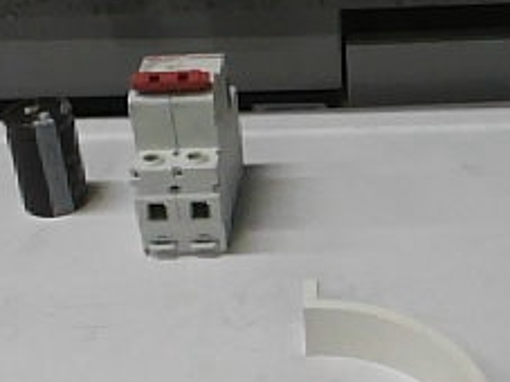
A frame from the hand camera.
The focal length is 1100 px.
The red switch would linger in the frame longest under a pan in which direction, right or left?
A. right B. left

B

Viewing this photo the right way up, on which side of the small dark cylinder @ (43, 142) does the red switch appear: left or right?
A. right B. left

A

